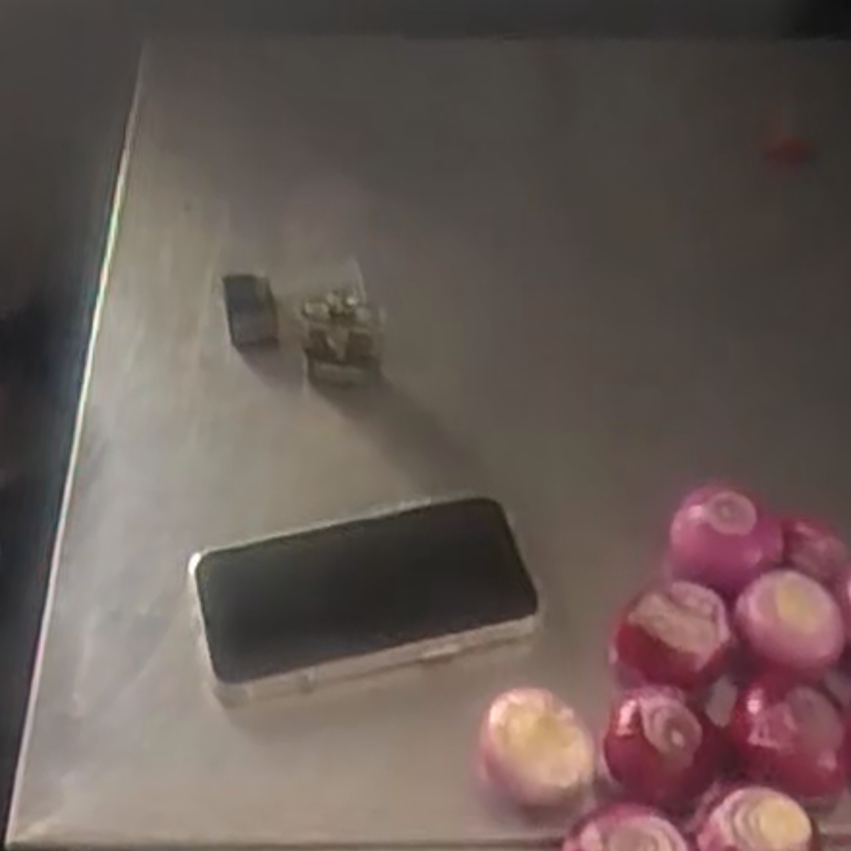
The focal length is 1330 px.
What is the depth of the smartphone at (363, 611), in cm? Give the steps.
Edge pixels: (202, 633), (526, 560)
Physical size across the line of sight ≈ 16.3 cm
Size in pixels = sqrt((526 - 202)^2 + (633 - 560)^2) = 332 px
Depth = focal length * physical size / size in pixels = 1330 * 16.3 / 332 = 65.3 cm
